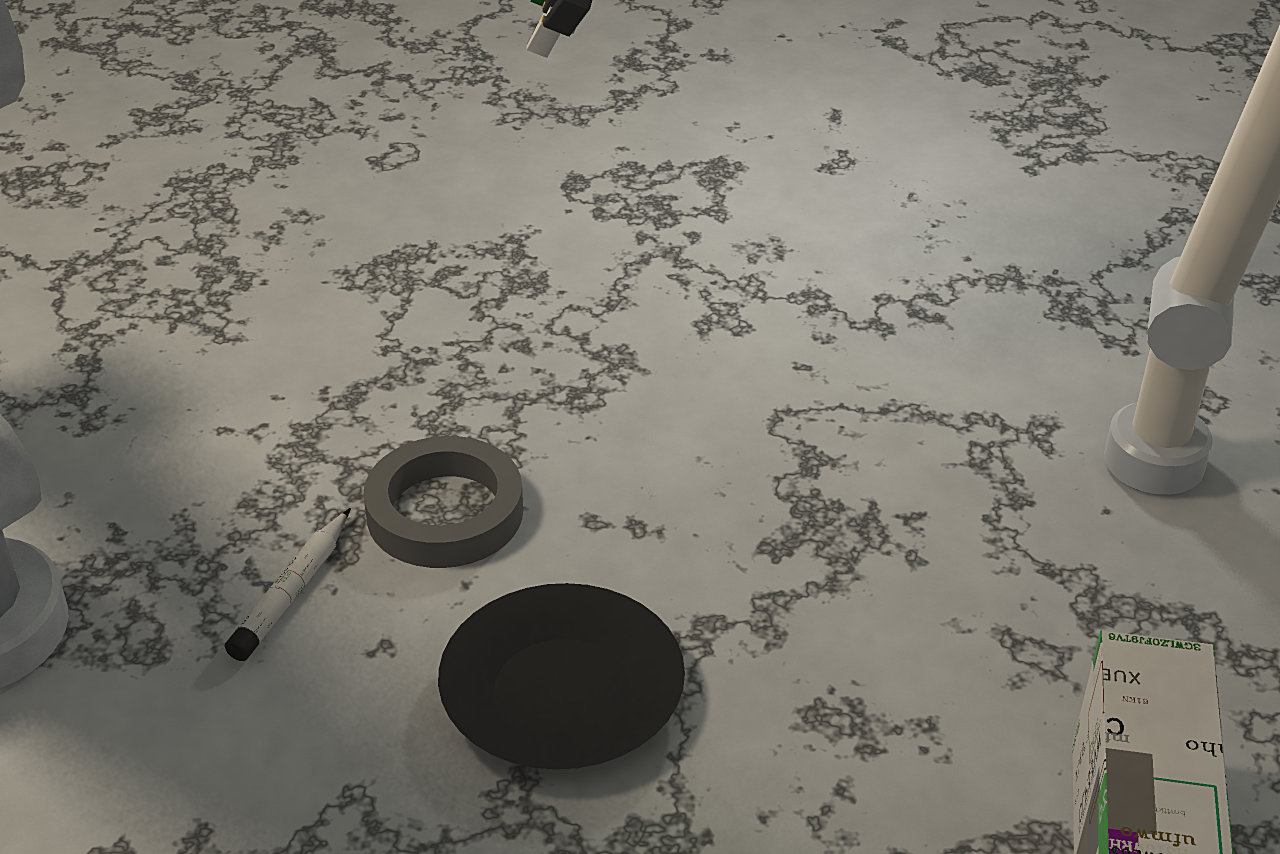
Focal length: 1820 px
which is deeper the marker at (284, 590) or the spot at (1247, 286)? spot at (1247, 286)
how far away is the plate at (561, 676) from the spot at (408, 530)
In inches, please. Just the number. 6.2
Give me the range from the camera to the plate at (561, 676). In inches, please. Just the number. 45.6
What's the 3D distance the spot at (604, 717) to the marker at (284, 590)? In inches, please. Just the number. 9.2
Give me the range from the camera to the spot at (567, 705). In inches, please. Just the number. 44.9
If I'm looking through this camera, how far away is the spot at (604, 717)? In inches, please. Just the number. 44.6
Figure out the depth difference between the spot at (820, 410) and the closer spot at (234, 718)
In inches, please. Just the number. 9.0
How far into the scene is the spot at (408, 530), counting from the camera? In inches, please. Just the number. 48.5
